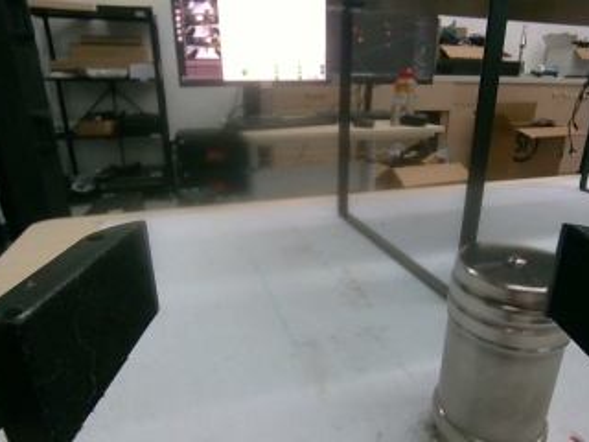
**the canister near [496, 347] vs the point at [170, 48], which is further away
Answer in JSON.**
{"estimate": "point at [170, 48]"}

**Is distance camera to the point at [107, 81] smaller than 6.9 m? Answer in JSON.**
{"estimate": true}

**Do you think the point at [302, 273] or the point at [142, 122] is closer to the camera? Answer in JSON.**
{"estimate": "point at [302, 273]"}

